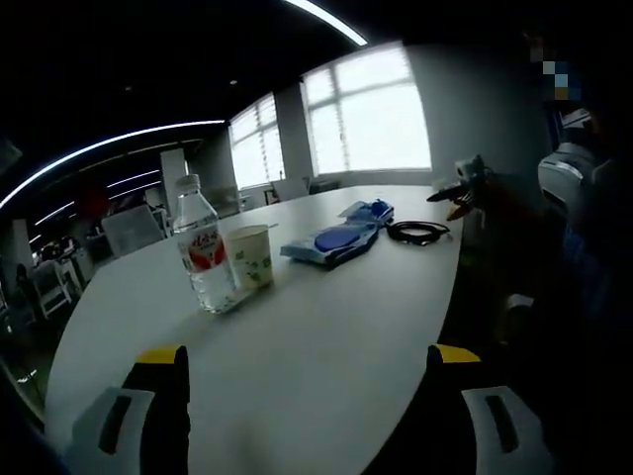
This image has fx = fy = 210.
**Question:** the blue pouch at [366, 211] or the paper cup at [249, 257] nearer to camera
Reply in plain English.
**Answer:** The paper cup is nearer the lens.

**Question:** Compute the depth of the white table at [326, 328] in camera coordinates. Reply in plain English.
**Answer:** Roughly 20.9 centimetres from the viewpoint.

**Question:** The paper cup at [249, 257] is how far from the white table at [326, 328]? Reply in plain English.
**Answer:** Best guess: 14.2 centimetres.

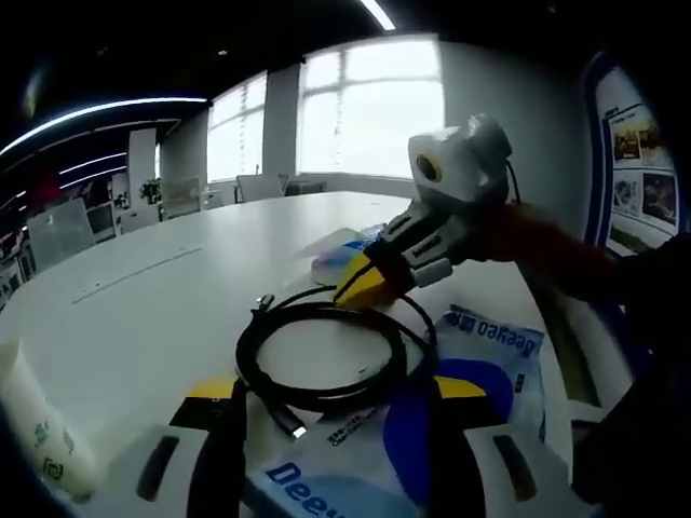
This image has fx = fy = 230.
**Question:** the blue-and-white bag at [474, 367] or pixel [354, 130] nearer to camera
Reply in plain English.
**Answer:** The blue-and-white bag at [474, 367] is nearer the lens.

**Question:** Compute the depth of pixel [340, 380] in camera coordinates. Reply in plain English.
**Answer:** Roughly 14.4 centimetres from the viewpoint.

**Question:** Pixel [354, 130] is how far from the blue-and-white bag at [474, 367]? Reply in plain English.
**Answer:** Best guess: 261.0 centimetres.

